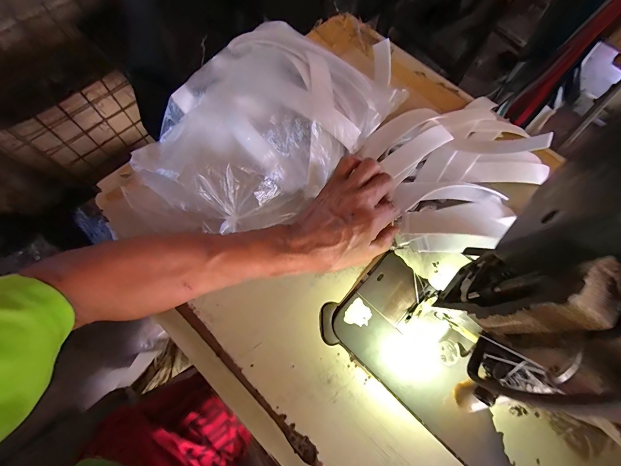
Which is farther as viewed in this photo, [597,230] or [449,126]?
[449,126]

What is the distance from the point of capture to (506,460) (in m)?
0.278

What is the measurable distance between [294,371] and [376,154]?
0.256m

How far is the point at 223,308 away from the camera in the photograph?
1.031 feet

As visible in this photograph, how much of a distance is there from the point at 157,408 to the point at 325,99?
488mm

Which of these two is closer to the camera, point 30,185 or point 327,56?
point 327,56

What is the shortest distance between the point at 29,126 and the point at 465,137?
92.0cm

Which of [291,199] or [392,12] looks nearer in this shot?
[291,199]

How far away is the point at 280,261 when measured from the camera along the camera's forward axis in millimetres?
276

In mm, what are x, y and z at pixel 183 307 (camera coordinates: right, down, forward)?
(-131, 76, 302)

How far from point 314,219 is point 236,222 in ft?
0.283

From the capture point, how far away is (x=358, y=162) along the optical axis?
0.290 m

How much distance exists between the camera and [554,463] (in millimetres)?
281

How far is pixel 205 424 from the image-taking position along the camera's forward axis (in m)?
0.424

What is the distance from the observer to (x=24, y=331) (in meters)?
0.221

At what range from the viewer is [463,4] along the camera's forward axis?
4.205ft

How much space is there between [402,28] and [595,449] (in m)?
1.564

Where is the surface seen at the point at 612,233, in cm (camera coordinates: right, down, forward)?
(11.0, 0.0, 10.7)

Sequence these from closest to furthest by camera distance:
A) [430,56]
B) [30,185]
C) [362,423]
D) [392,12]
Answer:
[362,423] < [30,185] < [392,12] < [430,56]

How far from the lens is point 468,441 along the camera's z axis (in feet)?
0.928

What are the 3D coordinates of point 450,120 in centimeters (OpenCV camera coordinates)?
(18.0, -14.5, 37.7)

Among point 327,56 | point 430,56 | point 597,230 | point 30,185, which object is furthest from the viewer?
point 430,56

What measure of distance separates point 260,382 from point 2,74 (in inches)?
34.28
